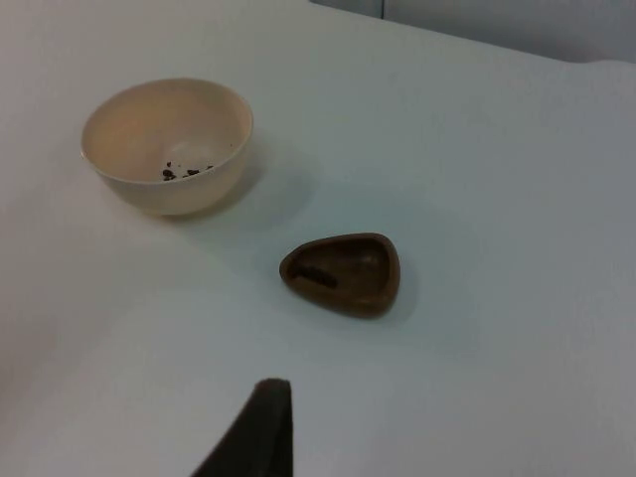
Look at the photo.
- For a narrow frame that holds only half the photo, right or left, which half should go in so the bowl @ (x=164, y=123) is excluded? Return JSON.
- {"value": "right"}
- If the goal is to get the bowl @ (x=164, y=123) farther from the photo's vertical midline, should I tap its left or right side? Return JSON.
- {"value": "right"}
